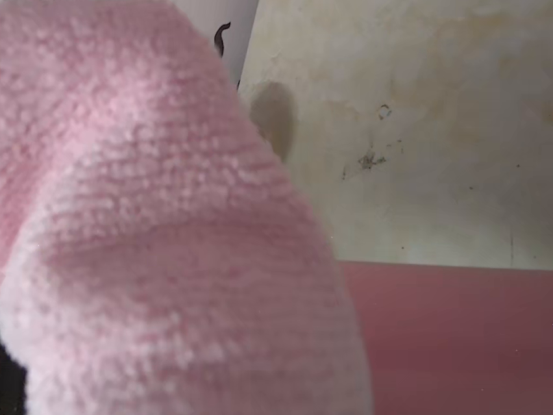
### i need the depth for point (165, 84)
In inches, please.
The camera is 2.2 inches from point (165, 84).

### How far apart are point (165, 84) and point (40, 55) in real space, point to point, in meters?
It comes to 0.017 meters.

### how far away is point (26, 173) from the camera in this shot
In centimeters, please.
It's roughly 5.3 centimeters from the lens.

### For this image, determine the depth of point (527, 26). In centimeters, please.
31.6 centimeters from the camera.

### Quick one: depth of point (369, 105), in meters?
It's 0.420 meters away.

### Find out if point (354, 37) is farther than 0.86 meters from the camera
no

